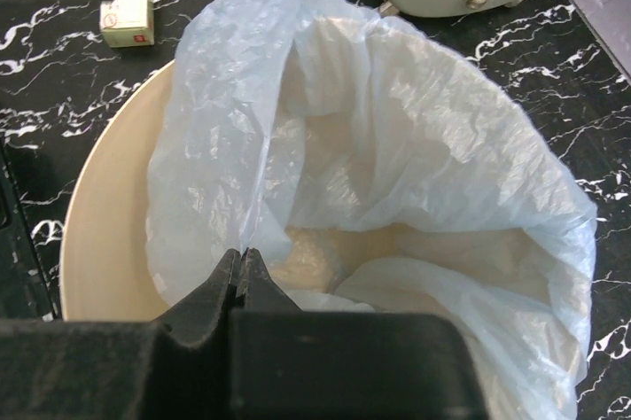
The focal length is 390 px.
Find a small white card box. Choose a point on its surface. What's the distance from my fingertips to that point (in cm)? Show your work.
Where the fingertips would meet: pixel (240, 256), depth ~ 14.9 cm
Small white card box: pixel (127, 12), depth ~ 44.0 cm
Forward = object depth - fingertip depth = 44.0 - 14.9 = 29.1 cm
Right of the fingertips ~ -14.7 cm
Down from the fingertips ~ -24.7 cm
Total distance = sqrt(forward**2 + right**2 + down**2) = sqrt(29.1**2 + (-14.7)**2 + (-24.7)**2) = 40.9 cm
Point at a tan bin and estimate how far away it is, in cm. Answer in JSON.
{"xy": [106, 225], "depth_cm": 19.1}
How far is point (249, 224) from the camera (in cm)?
16.6
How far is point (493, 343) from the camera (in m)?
0.17
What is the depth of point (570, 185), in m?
0.17
